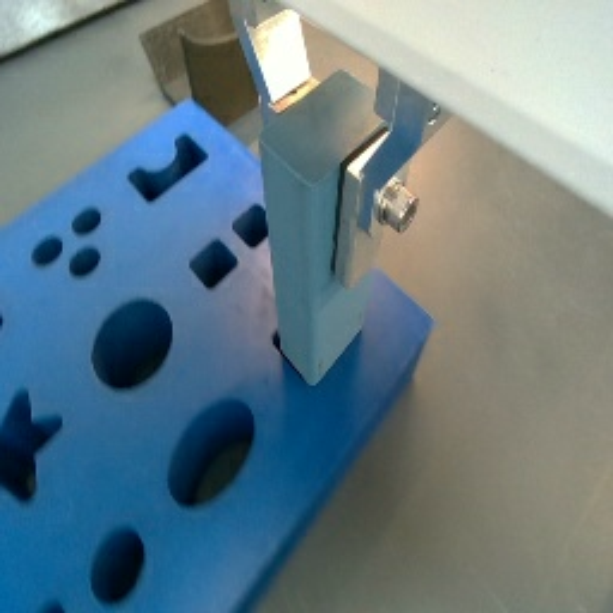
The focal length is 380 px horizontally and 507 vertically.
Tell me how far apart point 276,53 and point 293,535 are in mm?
151

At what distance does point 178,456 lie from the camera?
18.1 cm

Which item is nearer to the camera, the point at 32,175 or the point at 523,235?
the point at 523,235

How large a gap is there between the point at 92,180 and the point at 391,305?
21.0cm

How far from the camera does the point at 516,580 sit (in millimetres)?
195

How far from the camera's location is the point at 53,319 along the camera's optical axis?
0.208 metres

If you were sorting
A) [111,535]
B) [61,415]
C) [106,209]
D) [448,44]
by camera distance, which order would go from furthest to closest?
1. [106,209]
2. [61,415]
3. [111,535]
4. [448,44]

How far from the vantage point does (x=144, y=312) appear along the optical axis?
0.220 meters

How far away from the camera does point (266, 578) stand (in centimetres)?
17.5

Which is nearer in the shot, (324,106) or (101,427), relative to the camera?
(324,106)

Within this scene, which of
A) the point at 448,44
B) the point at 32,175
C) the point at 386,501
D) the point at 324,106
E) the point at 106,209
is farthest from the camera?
the point at 32,175

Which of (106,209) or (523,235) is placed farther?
(523,235)

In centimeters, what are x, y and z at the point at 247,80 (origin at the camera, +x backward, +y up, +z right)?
(-35.1, 16.2, -4.8)

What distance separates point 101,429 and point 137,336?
58 mm

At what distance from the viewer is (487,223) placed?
0.995ft

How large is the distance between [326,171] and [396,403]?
153mm

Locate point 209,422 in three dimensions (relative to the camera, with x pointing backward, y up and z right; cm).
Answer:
(-19.3, -4.4, -4.6)

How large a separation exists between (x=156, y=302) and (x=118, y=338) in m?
0.030

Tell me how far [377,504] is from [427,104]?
0.170 m

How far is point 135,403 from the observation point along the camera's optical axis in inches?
7.32

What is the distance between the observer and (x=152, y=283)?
218mm

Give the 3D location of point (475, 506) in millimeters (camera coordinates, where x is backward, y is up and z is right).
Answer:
(-211, -84, 100)

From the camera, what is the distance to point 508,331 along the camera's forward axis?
25.9 centimetres
